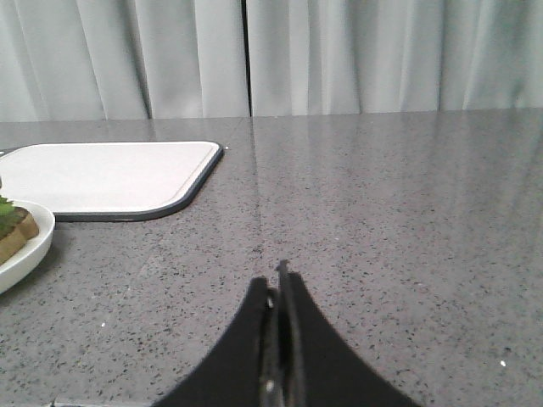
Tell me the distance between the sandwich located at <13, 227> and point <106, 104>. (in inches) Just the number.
20.1
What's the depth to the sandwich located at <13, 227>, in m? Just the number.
0.339
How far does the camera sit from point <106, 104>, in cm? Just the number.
79.8
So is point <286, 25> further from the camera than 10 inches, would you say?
Yes.
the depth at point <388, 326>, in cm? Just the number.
24.4
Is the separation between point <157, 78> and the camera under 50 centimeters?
No.
